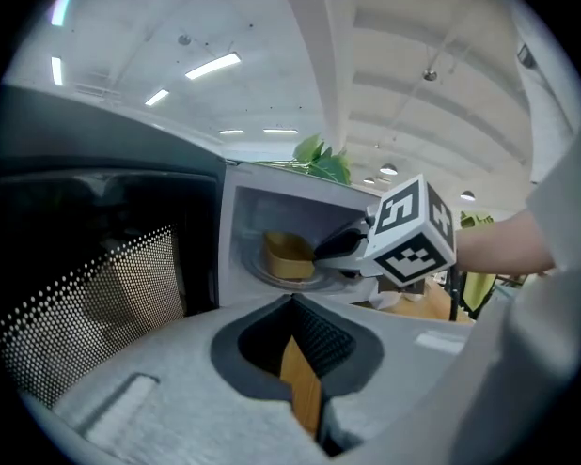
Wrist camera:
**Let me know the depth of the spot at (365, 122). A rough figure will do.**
3.16 m.

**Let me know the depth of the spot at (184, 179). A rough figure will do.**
0.08 m.

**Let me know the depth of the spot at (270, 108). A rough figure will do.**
3.62 m.

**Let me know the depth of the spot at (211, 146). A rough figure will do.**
4.75 m.

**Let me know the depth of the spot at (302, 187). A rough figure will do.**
0.19 m.

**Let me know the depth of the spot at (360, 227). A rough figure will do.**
0.20 m.

